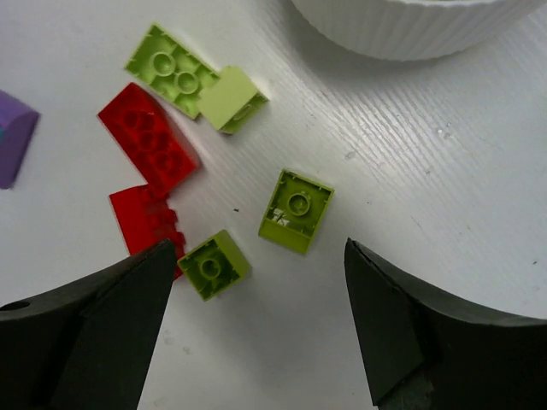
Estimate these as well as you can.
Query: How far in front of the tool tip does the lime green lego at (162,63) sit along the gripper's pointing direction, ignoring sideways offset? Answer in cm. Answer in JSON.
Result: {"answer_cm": 10.4}
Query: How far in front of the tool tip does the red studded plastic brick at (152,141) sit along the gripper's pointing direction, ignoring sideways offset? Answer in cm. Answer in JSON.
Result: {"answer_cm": 8.0}
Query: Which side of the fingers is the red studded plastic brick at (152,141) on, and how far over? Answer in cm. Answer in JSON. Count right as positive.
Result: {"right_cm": -6.8}
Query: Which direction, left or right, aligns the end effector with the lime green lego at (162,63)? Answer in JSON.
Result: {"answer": "left"}
